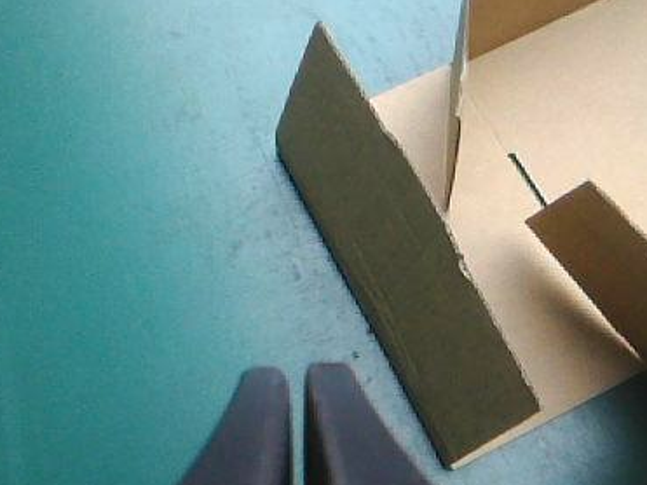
The range from the camera to the spot at [204, 273] is 435 millimetres.
Of the spot at [510, 91] and the spot at [443, 430], the one sitting further away is the spot at [510, 91].
Looking through the camera, the spot at [600, 313] is about 420 millimetres away.
The spot at [503, 405] and the spot at [443, 430] are 55 millimetres apart.
The vector from the spot at [600, 313] to the spot at [204, 273] has a length of 193 millimetres.
